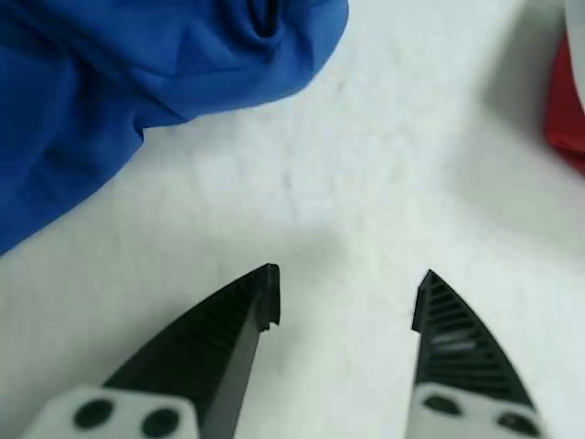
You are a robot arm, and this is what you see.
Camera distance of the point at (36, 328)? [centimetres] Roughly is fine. I'd say 13 cm.
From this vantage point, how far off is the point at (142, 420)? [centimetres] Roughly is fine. Its depth is about 7 cm.
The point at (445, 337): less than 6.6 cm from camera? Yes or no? No.
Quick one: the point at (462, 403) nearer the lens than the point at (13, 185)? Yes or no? Yes.
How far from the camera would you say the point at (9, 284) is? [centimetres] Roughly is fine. It's 14 cm away.
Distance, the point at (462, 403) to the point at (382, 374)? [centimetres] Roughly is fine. Roughly 8 cm in a straight line.
